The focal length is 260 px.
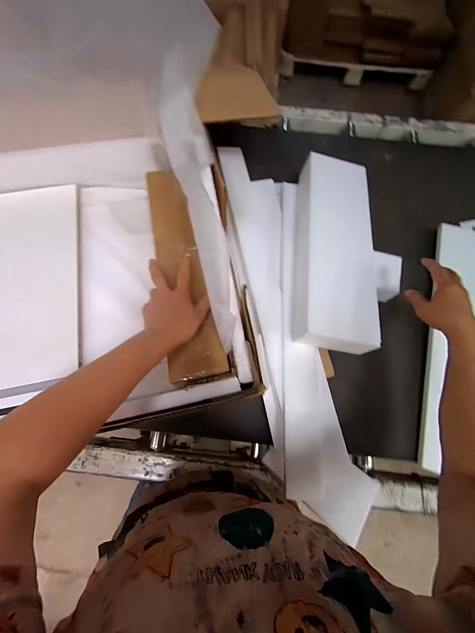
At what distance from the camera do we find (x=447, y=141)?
81.5 cm

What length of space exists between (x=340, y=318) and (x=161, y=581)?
44.7 centimetres

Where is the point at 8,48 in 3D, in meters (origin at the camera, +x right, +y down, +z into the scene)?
(-0.528, -0.617, 0.603)

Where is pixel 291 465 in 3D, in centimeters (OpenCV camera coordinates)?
(8.9, 24.5, 43.0)

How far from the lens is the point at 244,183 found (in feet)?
2.17

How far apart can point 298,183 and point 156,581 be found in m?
0.75

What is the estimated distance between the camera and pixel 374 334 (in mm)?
482

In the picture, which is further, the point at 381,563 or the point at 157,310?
the point at 381,563

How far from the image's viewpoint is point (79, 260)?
503 mm

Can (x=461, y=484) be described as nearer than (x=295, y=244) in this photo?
Yes

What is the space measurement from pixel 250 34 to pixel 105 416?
2183 mm

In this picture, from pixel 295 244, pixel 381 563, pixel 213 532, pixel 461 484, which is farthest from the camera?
pixel 381 563

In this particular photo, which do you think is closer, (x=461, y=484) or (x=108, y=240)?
(x=461, y=484)

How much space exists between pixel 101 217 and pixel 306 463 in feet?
2.00

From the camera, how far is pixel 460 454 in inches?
13.00

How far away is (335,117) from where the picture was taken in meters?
0.81

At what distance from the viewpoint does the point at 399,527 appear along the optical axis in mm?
1173

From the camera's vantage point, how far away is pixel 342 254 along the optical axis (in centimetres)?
53.8

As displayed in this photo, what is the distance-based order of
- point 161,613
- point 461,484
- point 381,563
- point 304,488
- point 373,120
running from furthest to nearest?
1. point 381,563
2. point 373,120
3. point 304,488
4. point 461,484
5. point 161,613

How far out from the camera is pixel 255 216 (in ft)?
2.09

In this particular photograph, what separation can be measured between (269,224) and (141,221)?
294 millimetres

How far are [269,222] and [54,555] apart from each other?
161.9 cm

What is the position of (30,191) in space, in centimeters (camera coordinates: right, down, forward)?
(-43.6, -26.3, 55.3)
